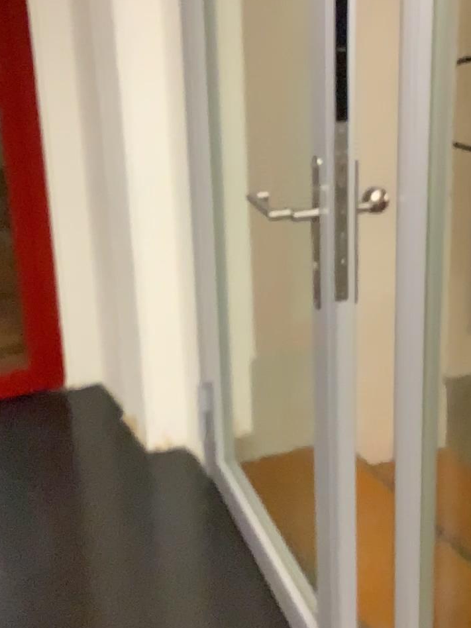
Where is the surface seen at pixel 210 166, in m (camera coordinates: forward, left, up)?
(2.82, 0.06, 0.39)

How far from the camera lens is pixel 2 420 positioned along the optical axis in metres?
3.47

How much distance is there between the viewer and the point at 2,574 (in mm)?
2689

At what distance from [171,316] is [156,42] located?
0.77 meters

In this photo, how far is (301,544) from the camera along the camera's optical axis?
8.81 ft

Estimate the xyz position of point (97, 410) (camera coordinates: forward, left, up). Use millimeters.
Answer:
(3521, 456, -317)

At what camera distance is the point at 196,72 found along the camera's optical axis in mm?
2637

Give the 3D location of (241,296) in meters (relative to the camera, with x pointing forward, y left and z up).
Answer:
(3.00, -0.01, 0.05)

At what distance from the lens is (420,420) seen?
1.95 m

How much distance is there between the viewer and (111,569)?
2.70 metres

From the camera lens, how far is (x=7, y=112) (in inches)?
130

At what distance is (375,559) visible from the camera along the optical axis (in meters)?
2.35

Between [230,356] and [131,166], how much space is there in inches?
23.9

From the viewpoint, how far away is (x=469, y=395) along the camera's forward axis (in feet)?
13.3
